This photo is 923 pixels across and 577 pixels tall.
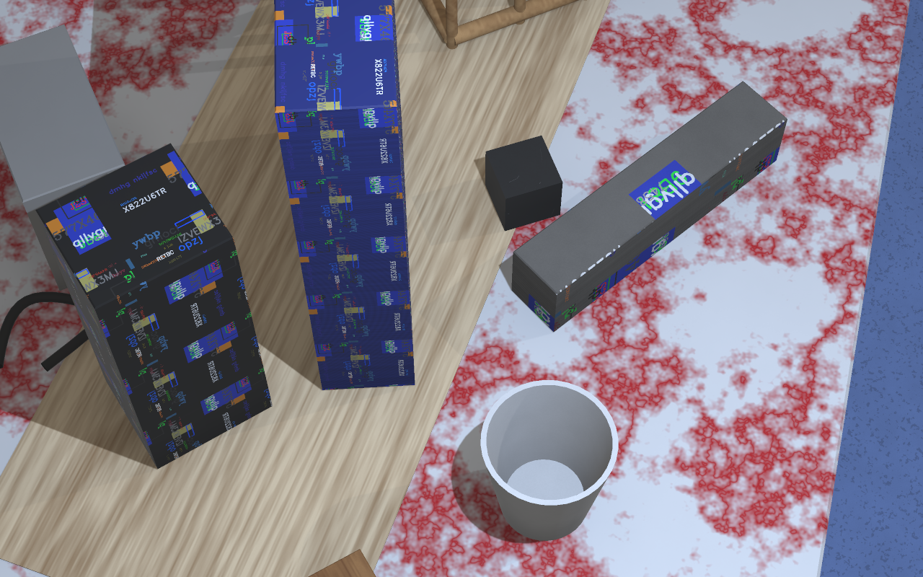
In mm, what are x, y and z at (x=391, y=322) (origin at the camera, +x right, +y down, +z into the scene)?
(-38, 18, 924)

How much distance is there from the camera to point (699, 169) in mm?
1012

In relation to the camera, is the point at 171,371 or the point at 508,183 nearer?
the point at 171,371

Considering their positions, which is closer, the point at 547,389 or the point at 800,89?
the point at 547,389

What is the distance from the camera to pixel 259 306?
101.9 cm

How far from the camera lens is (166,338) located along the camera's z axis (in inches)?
33.92

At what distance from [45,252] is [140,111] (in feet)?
0.478

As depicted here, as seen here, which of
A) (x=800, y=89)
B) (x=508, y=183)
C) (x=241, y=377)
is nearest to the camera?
(x=241, y=377)

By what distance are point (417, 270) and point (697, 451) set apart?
202 millimetres

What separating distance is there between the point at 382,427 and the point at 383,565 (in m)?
0.084

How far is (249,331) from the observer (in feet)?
2.964

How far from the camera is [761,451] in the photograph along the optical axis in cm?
97.0

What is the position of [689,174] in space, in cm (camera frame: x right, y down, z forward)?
(13.6, -6.8, 101.1)

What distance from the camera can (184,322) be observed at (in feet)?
2.819

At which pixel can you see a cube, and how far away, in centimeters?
(523, 182), 101.9 centimeters

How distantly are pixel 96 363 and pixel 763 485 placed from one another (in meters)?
0.394

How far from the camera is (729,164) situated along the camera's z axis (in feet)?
3.336

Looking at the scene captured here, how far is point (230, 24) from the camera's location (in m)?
1.128
